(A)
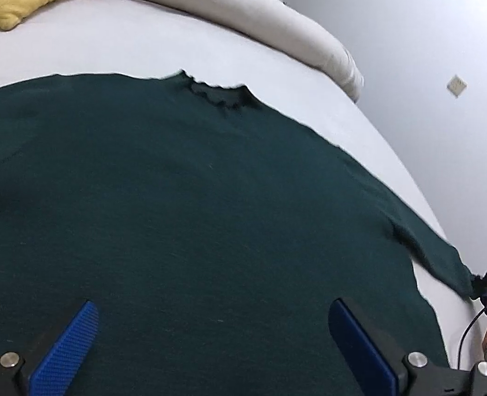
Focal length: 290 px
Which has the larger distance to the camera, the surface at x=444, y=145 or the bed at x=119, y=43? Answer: surface at x=444, y=145
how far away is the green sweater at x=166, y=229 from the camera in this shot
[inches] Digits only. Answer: 7.6
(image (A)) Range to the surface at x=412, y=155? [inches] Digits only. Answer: 55.0
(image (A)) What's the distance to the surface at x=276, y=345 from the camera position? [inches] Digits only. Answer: 7.0
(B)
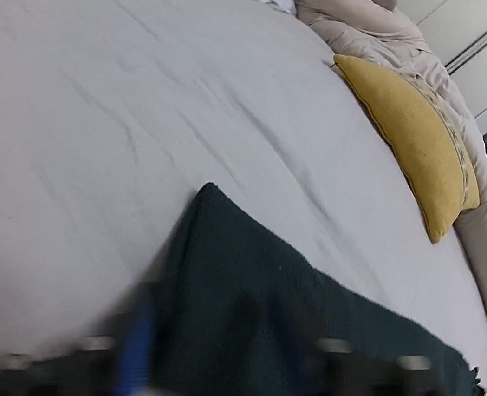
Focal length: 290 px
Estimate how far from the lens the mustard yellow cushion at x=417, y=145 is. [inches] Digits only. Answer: 19.3
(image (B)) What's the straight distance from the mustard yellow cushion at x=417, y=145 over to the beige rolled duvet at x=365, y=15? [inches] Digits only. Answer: 20.5
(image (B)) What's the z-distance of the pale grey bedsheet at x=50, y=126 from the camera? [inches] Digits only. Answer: 5.0
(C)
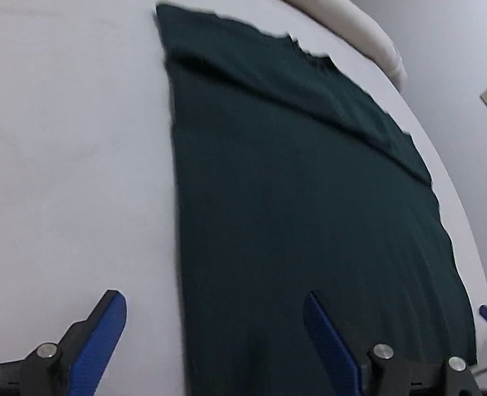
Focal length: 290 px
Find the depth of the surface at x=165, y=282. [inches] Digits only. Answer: 5.4
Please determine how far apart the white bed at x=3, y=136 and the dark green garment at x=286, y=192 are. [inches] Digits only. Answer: 7.6
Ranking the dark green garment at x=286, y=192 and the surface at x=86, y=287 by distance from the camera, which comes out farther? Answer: dark green garment at x=286, y=192
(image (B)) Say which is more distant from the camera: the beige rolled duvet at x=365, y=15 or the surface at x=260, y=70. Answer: beige rolled duvet at x=365, y=15
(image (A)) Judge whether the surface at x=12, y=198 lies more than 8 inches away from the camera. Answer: No.
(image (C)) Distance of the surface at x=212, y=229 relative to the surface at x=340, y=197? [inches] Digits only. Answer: 5.5
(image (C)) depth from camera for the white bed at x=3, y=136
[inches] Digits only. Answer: 4.8
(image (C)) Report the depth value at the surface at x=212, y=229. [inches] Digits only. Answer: 6.2
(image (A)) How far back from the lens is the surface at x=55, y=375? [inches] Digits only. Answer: 2.5
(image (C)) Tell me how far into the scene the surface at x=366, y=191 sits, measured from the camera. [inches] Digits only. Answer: 11.4
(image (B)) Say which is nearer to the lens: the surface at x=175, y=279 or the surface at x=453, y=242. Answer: surface at x=175, y=279
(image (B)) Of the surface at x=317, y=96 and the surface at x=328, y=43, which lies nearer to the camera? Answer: surface at x=317, y=96
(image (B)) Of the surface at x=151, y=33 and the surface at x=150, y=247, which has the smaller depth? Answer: surface at x=150, y=247
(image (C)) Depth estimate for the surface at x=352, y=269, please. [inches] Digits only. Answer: 8.1
